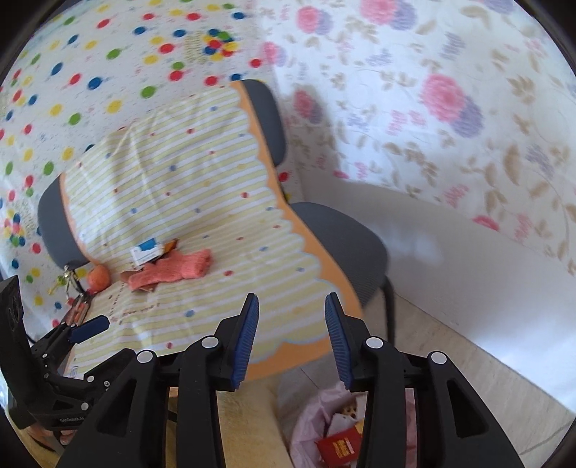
Q1. Report the depth value at pixel 343,141.
A1. roughly 24.9 inches

Q2. Report the depth value at pixel 368,314.
A2. roughly 29.5 inches

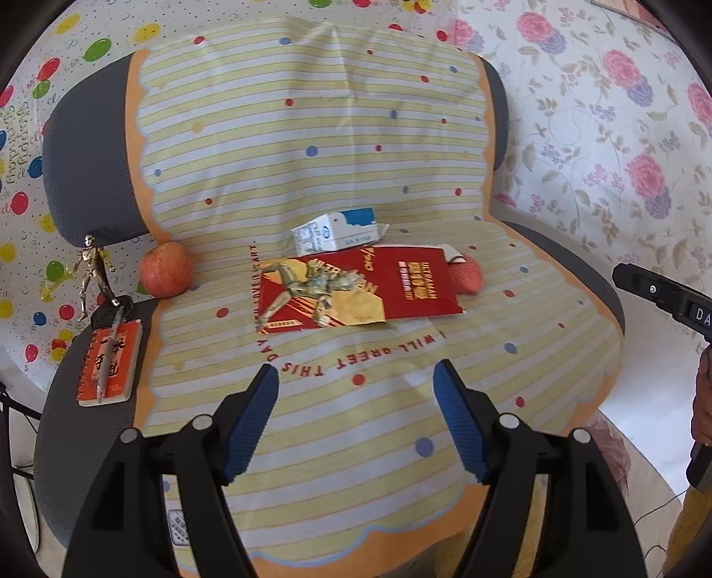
Q3. Report the depth value at pixel 407,94.
A3. roughly 12.5 inches

Q4. Report the depth value at pixel 202,153.
A4. roughly 9.9 inches

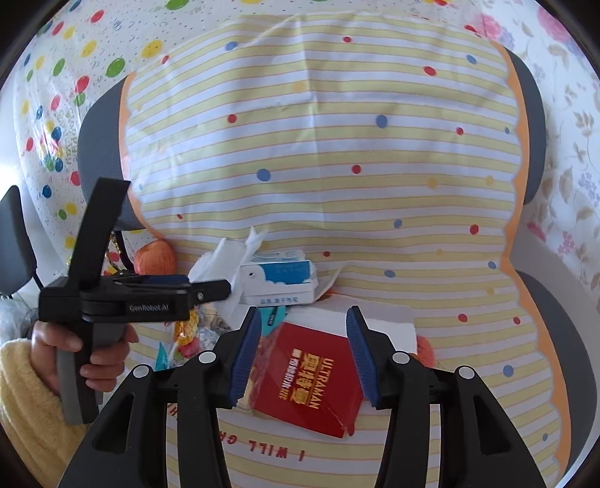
Q5. Report the depth value at pixel 469,340.
A5. roughly 7.4 inches

Q6. Report the depth value at pixel 147,102.
A6. roughly 8.2 inches

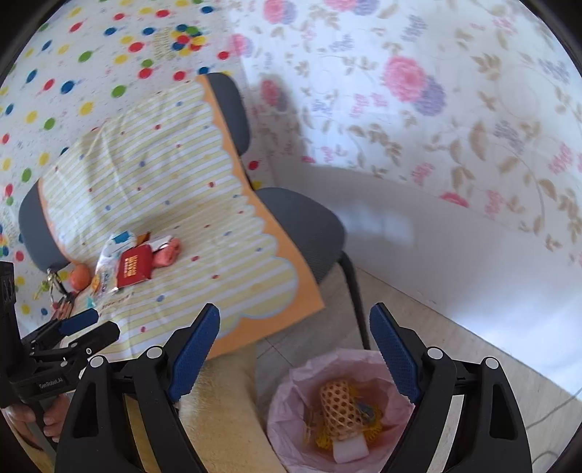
Q7. Report the depth value at pixel 309,415.
A7. roughly 16.2 inches

Q8. Report the depth value at pixel 257,227.
A8. roughly 15.6 inches

